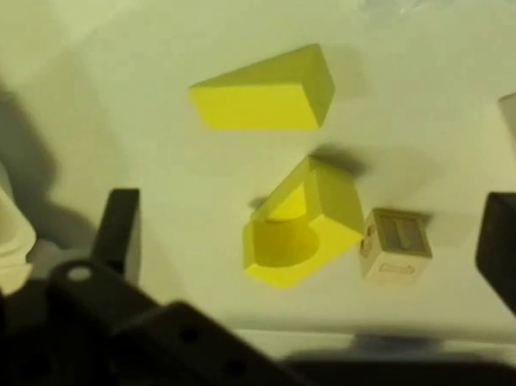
Sweeping your gaze down the frame from its upper edge, which would you notice first, the pale tan cube at (x=397, y=246) or the yellow wedge block at (x=261, y=107)?
Answer:
the yellow wedge block
Compared with panning left, does panning the camera right carry more or less chance of the curved notch blocking the middle of the view?
Answer:
more
